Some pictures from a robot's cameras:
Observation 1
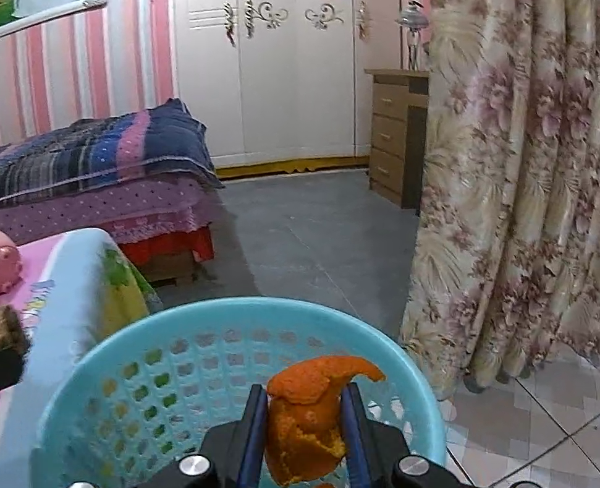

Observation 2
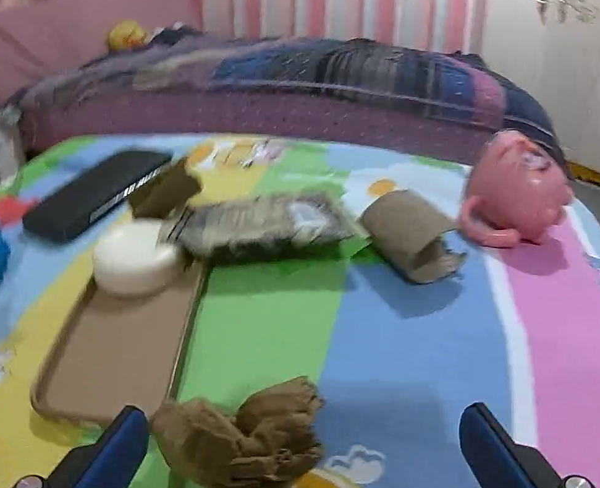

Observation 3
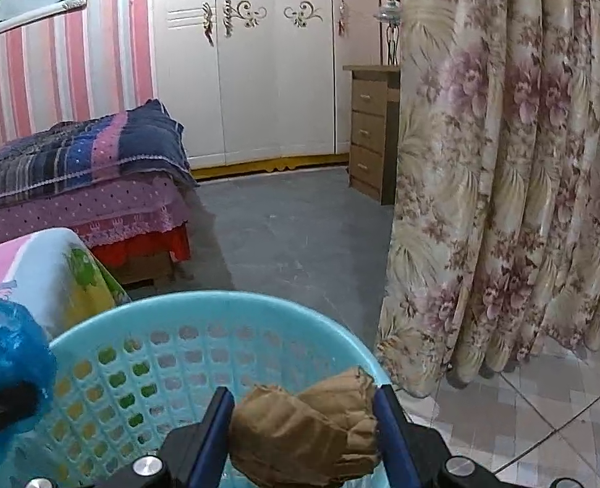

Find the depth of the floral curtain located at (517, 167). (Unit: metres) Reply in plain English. Relative to the camera, the floral curtain located at (517, 167) sits at a depth of 0.56 meters.
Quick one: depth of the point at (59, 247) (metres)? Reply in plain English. The point at (59, 247) is at a depth of 0.43 meters.
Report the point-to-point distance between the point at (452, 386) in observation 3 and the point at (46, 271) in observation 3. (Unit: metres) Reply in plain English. The distance separating the point at (452, 386) in observation 3 and the point at (46, 271) in observation 3 is roughly 0.84 meters.
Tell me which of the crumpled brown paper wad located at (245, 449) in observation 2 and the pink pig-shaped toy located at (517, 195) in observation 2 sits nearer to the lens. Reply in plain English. Between the crumpled brown paper wad located at (245, 449) in observation 2 and the pink pig-shaped toy located at (517, 195) in observation 2, the one that comes first in depth is the crumpled brown paper wad.
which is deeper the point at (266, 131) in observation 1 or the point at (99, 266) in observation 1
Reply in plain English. Of the point at (266, 131) in observation 1 and the point at (99, 266) in observation 1, the one sitting further away is the point at (266, 131) in observation 1.
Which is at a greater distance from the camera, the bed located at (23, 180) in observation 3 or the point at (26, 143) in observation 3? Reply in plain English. Comparing how far the bed located at (23, 180) in observation 3 and the point at (26, 143) in observation 3 are from the camera, the farther is the point at (26, 143) in observation 3.
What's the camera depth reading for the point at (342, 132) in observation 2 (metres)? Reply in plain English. Judging by eye, the point at (342, 132) in observation 2 is 1.03 meters from the camera.
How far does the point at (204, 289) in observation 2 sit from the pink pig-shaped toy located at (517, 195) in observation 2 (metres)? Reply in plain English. The real-world distance between the pink pig-shaped toy located at (517, 195) in observation 2 and the point at (204, 289) in observation 2 is approximately 0.23 meters.
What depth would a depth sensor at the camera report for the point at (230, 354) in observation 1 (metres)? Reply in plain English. Relative to the camera, the point at (230, 354) in observation 1 sits at a depth of 0.31 meters.
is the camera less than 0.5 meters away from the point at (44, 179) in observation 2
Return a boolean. True
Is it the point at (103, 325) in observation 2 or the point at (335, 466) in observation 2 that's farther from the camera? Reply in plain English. Ranking the point at (103, 325) in observation 2 and the point at (335, 466) in observation 2 by depth, the farther comes out as the point at (103, 325) in observation 2.
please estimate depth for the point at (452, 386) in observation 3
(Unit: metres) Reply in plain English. The point at (452, 386) in observation 3 appears at a camera distance of 0.81 meters.
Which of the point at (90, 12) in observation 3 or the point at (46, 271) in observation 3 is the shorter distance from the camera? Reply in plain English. Comparing how far the point at (90, 12) in observation 3 and the point at (46, 271) in observation 3 are from the camera, the nearer is the point at (46, 271) in observation 3.
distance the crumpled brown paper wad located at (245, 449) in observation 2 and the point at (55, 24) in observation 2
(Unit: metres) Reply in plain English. The 3D distance between the crumpled brown paper wad located at (245, 449) in observation 2 and the point at (55, 24) in observation 2 comes to 2.35 meters.
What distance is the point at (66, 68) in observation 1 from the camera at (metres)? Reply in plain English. The point at (66, 68) in observation 1 is at a depth of 2.38 meters.
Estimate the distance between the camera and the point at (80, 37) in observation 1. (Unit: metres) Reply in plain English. Seen from the camera, the point at (80, 37) in observation 1 lies at a depth of 2.31 meters.
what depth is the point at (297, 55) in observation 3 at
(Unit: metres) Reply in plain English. The distance from the camera to the point at (297, 55) in observation 3 is 2.39 meters.
